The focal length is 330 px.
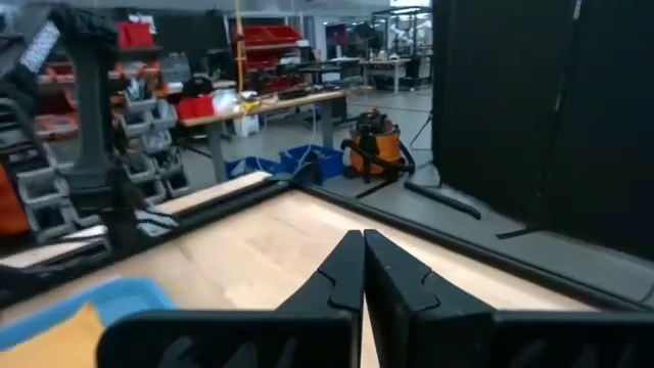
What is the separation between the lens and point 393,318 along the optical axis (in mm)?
71

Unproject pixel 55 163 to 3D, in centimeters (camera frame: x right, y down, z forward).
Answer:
(-144.7, -12.2, 173.4)

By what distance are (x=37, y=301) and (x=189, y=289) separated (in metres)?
0.225

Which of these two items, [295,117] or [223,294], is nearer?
[223,294]

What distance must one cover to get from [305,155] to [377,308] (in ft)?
10.093

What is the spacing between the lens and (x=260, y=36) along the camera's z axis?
4.717 metres

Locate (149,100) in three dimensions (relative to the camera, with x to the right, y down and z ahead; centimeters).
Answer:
(-106.2, -50.7, 195.0)

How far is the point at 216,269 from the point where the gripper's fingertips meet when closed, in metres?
0.470

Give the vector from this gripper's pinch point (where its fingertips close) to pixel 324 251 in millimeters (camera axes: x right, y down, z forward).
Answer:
(-17, 91, 440)

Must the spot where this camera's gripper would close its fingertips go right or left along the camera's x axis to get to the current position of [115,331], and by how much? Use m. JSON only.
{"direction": "left", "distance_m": 0.033}

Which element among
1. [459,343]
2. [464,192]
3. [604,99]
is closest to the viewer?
[459,343]

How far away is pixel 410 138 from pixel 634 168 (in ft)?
7.800

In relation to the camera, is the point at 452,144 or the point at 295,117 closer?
the point at 452,144

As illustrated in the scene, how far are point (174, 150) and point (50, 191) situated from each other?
0.676 m

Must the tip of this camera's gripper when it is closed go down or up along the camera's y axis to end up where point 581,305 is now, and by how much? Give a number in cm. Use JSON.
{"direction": "down", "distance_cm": 12.9}

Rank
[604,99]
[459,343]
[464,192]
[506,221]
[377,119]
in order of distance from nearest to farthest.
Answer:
[459,343], [604,99], [506,221], [464,192], [377,119]

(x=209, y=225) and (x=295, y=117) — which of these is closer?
(x=209, y=225)

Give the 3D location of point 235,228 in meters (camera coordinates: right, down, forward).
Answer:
(-0.180, 0.082, 0.641)

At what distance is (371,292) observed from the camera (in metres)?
0.088

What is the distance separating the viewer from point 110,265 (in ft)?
1.812

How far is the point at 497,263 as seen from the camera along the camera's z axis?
0.482 meters

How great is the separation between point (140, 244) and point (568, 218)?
1.892 metres

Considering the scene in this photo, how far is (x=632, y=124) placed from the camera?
53.90 inches

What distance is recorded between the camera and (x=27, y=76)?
1.337 ft

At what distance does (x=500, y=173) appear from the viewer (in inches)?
79.50

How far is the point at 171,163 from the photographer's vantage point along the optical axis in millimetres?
2130

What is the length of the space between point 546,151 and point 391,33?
15.538ft
